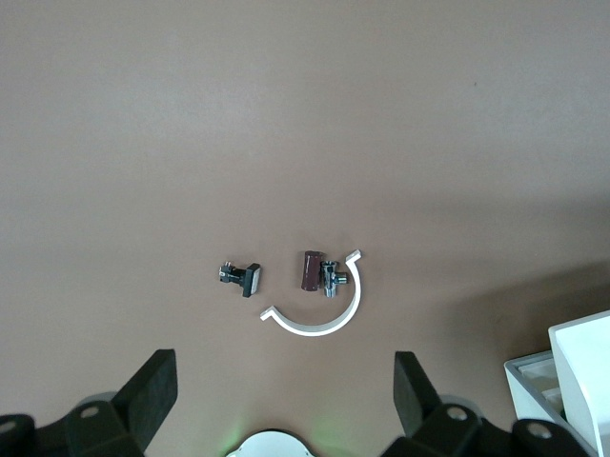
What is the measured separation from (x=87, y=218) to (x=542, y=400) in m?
0.767

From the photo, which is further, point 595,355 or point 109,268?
point 109,268

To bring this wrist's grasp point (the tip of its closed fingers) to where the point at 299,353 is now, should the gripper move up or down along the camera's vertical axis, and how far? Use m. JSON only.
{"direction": "down", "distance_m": 0.154}

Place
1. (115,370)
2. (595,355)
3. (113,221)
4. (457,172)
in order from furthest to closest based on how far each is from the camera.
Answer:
1. (115,370)
2. (113,221)
3. (457,172)
4. (595,355)

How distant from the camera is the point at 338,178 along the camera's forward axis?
585mm

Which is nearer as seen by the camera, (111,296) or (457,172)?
(457,172)

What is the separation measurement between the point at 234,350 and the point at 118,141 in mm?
405

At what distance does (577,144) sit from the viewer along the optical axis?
556 mm

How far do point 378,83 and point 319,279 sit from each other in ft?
1.043

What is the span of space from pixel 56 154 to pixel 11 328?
13.43 inches

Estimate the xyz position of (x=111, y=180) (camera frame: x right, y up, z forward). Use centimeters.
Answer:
(-32.4, 8.6, 60.3)

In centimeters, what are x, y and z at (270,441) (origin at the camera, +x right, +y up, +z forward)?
(-7.1, -39.1, 68.6)

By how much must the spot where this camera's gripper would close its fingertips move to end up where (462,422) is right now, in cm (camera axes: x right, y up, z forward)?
(5.3, 1.0, -6.3)

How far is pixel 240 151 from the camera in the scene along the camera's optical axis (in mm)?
583

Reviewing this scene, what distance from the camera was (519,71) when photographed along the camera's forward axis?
1.762 feet

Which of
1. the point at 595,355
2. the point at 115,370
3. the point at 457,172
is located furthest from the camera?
the point at 115,370

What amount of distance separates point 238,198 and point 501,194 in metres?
0.418

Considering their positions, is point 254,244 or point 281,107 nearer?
point 281,107

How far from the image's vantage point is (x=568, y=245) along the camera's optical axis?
0.592 m

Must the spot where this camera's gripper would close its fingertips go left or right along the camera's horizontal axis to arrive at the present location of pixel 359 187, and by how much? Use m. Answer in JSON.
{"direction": "right", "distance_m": 0.092}

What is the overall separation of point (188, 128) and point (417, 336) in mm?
516

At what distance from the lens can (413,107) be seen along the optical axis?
0.556 metres

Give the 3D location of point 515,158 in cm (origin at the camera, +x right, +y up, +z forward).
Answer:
(31.9, 11.4, 56.5)

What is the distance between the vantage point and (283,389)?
67.6cm

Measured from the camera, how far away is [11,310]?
665 mm

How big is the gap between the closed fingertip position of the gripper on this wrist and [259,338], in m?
0.512

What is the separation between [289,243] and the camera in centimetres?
61.2
